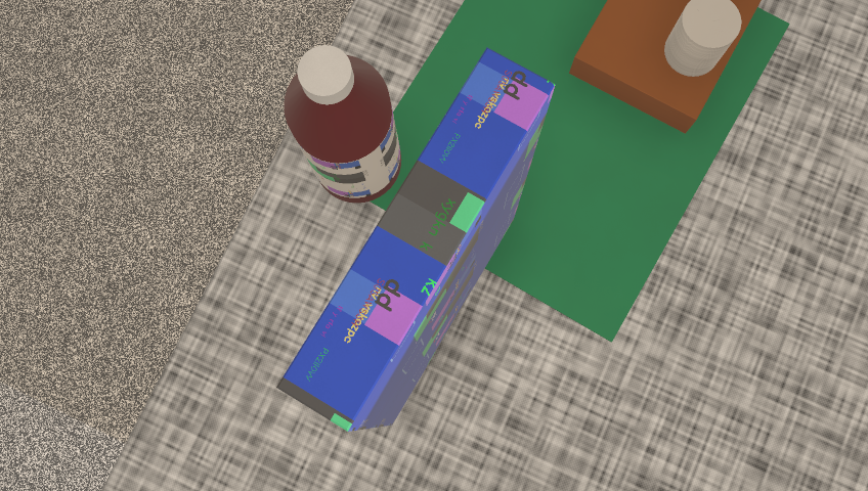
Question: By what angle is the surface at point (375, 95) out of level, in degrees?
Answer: 60

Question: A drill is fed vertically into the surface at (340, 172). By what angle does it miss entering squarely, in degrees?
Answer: 90

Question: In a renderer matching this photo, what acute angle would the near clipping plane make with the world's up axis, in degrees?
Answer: 78

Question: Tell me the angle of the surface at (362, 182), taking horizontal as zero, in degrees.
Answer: 90

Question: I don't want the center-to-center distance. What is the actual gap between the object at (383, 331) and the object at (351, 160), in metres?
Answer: 0.055

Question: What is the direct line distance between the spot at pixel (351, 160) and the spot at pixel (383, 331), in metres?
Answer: 0.199

